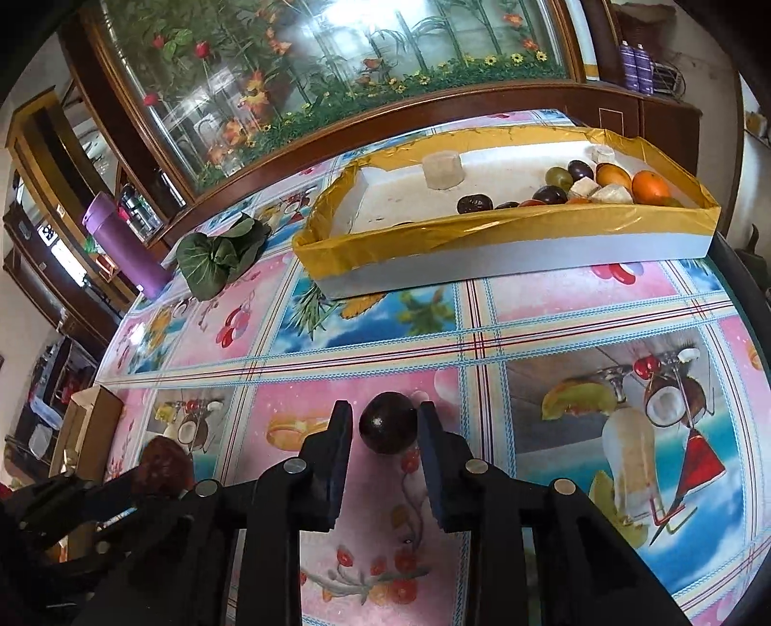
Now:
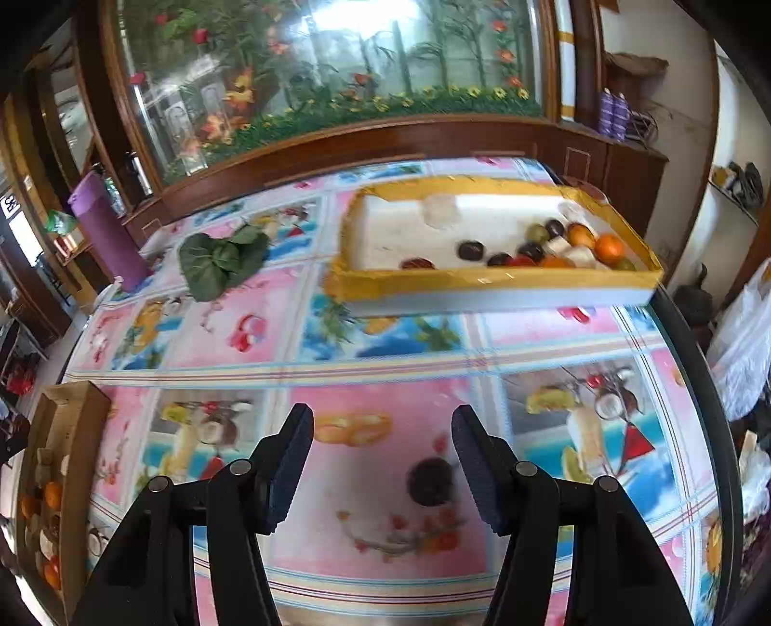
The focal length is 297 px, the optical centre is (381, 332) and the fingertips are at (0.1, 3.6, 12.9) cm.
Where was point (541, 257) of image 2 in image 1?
[561, 201]
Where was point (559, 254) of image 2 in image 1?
[585, 196]
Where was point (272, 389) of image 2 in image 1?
[241, 386]
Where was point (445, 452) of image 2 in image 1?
[416, 473]
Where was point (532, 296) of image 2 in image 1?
[550, 250]
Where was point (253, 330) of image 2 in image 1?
[238, 324]
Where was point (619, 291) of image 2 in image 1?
[669, 237]
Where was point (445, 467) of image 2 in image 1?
[412, 493]
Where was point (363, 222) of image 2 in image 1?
[356, 196]
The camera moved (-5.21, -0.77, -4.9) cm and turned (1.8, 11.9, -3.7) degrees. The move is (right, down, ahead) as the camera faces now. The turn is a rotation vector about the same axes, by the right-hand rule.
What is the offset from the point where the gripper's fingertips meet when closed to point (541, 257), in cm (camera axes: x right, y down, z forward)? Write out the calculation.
In image 1: (561, 201)
Lens distortion: too large to triangulate
Depth by eye ≈ 23.6 cm
Right of the camera ≈ 14.7 cm
Down from the camera ≈ -6.8 cm
From the fingertips = (right, down, depth) - fingertips = (14.7, -6.8, 23.6) - (0.1, 3.6, 12.9) = (14.6, -10.4, 10.7) cm
Between the fingers? no
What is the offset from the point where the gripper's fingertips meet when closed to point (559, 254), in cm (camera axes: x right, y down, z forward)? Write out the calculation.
In image 1: (585, 196)
Lens distortion: too large to triangulate
Depth by eye ≈ 22.6 cm
Right of the camera ≈ 16.1 cm
Down from the camera ≈ -7.0 cm
From the fingertips = (right, down, depth) - fingertips = (16.1, -7.0, 22.6) - (0.1, 3.6, 12.9) = (16.0, -10.6, 9.7) cm
Between the fingers? no
